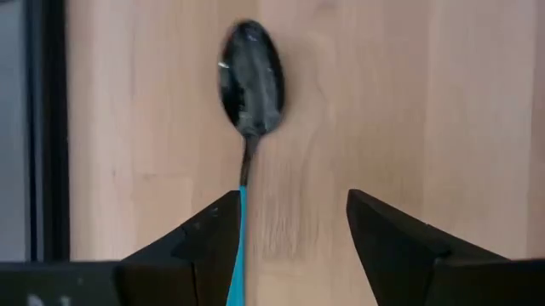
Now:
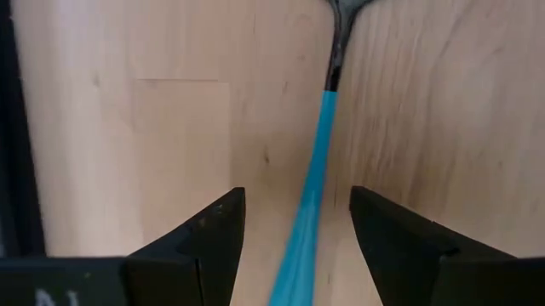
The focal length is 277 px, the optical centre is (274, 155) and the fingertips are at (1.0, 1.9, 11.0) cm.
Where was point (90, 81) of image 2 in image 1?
[110, 172]
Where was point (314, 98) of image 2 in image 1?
[235, 189]
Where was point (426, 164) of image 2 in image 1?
[302, 227]
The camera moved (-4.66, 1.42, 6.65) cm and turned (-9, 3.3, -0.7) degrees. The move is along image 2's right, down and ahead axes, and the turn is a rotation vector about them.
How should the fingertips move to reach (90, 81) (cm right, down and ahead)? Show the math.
In image 1: (110, 172)
Lens distortion: small
Without the rotation = (110, 172) rotated by (9, -3.3, 0.7) degrees = (87, 126)
Shift in y = 126 - 81 = 45 px
Pixels from centre = 126 - 155 = -29 px
Depth = (focal length × move down - pixels from centre × move ahead) / shift = (277 × 1.42 - (-29) × 6.65) / 45 = (393.34 - (-192.85)) / 45 = 586.19 / 45 = 13.0 cm
Right of the camera ≈ -8.8 cm
Down from the camera ≈ -3.6 cm
Offset = (right, down, depth) - fingertips = (-8.8, -3.6, 13.0) - (1.0, 1.9, 11.0) = (-9.8, -5.5, 2.0) cm
Between the fingers? no
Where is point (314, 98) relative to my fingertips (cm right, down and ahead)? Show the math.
In image 1: (235, 189)
Lens distortion: small
Without the rotation = (235, 189) rotated by (9, -3.3, 0.7) degrees = (219, 145)
Shift in x = 219 - 314 = -95 px
Pixels from centre = 219 - 274 = -55 px
Depth = (focal length × move right - pixels from centre × move ahead) / shift = (277 × (-4.66) - (-55) × 6.65) / (-95) = (-1290.82 - (-365.75)) / (-95) = -925.07 / (-95) = 9.7 cm
Right of the camera = (x - centre x) × depth / focal length = (314 - 274) × 9.7 / 277 = 1.4 cm
Down from the camera = (y - centre y) × depth / focal length = (98 - 155) × 9.7 / 277 = -2.0 cm
Offset = (right, down, depth) - fingertips = (1.4, -2.0, 9.7) - (1.0, 1.9, 11.0) = (0.4, -3.9, -1.3) cm
Between the fingers? no
